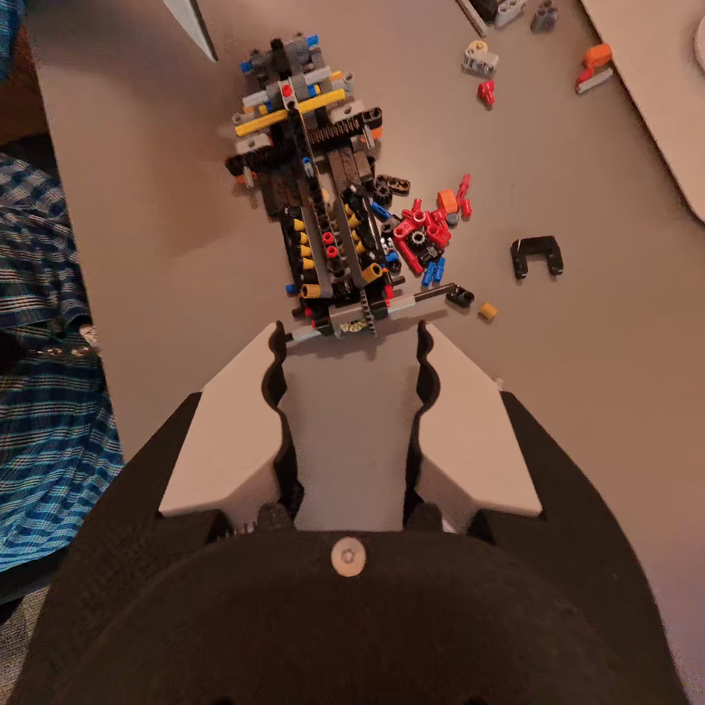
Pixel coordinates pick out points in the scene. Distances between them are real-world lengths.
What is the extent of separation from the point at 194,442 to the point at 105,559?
2.6 centimetres

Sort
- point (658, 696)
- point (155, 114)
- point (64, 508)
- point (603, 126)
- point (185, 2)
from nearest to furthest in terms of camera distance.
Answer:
point (658, 696) → point (185, 2) → point (603, 126) → point (155, 114) → point (64, 508)

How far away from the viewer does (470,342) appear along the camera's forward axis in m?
0.178

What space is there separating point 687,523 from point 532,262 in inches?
6.33

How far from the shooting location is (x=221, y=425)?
0.078 m

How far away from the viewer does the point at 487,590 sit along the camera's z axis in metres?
0.046

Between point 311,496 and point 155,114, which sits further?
point 155,114

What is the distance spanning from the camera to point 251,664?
3.9cm

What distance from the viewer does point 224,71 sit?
222 mm

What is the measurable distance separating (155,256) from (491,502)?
0.236 metres

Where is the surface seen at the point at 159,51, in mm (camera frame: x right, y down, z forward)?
(-150, -233, 229)

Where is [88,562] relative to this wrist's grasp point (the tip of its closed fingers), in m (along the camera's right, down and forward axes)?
(-0.047, 0.052, -0.101)

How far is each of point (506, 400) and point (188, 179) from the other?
0.804 feet

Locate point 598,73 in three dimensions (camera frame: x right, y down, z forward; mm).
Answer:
(166, -187, 199)

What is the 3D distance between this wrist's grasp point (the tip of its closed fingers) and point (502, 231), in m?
0.118

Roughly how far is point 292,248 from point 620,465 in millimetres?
215

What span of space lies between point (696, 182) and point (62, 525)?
57.3cm

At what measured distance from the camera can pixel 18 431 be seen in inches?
8.02

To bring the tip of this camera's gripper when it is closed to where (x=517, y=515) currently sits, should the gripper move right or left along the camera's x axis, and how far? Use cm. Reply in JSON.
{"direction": "right", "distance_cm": 3.3}

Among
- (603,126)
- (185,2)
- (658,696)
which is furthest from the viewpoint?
(603,126)

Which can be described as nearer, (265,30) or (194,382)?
(194,382)

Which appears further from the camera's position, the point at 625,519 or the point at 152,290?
the point at 152,290

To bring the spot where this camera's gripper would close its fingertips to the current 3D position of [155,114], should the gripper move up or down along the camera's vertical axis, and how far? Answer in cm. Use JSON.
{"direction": "up", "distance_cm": 16.2}

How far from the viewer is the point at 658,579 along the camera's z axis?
151 mm

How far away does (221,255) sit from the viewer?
0.652ft

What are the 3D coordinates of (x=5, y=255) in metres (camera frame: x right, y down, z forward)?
(-0.247, -0.069, 0.211)

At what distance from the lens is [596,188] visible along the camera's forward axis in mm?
186
